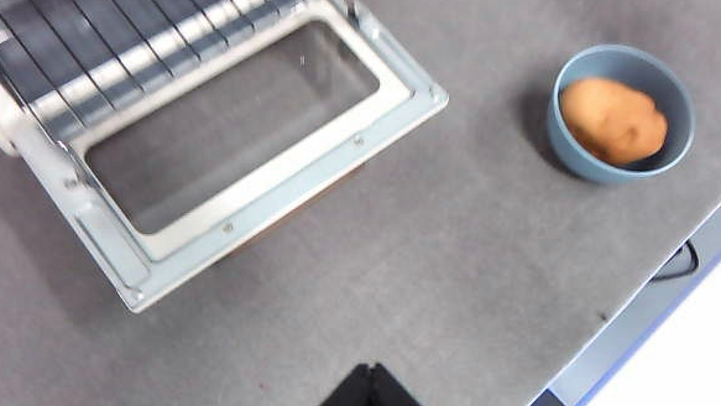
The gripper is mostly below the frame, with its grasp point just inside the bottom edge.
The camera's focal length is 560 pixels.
how far in front of the tool tip is the bowl at column 583, row 159, along the approach
Measure in inches. Format: JSON Answer: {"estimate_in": 13.7}
By how much, and which way, is the bowl at column 583, row 159 off to the side of the gripper, in inches? Format: JSON Count left as positive. Answer: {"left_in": -6.7}
